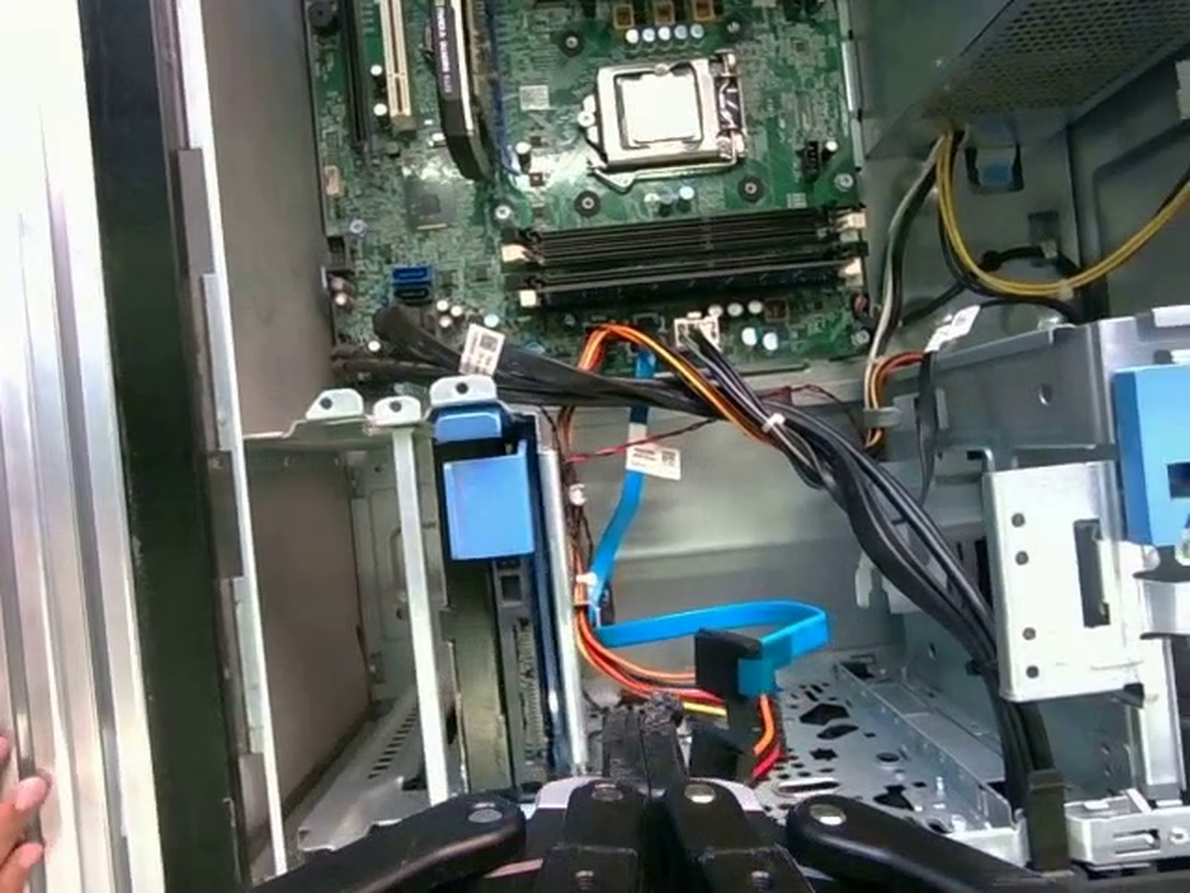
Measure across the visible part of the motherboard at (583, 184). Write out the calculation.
Physical span ≈ 24.1 cm
Opposite edges: (322, 184), (856, 184)
Span in the image = 856 − 322 = 534 px
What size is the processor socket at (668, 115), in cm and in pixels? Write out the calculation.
Physical span ≈ 7.3 cm
Opposite edges: (581, 125), (740, 107)
Span in the image = √((740 − 581)² + (125 − 107)²) = 160 px
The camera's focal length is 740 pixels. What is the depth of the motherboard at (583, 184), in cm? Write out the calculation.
Depth = focal length × physical span / span in the image = 740 × 24.1 / 534 = 33.4 cm
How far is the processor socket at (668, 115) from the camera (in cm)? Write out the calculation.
Depth = focal length × physical span / span in the image = 740 × 7.3 / 160 = 33.8 cm
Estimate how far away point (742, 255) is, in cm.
33.2
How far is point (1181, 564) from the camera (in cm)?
19.1
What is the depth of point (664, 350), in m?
0.288
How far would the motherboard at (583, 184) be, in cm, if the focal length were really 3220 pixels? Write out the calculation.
Depth = focal length × physical span / span in the image = 3220 × 24.1 / 534 = 145.3 cm
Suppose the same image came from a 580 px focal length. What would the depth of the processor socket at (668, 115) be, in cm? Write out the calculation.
Depth = focal length × physical span / span in the image = 580 × 7.3 / 160 = 26.5 cm
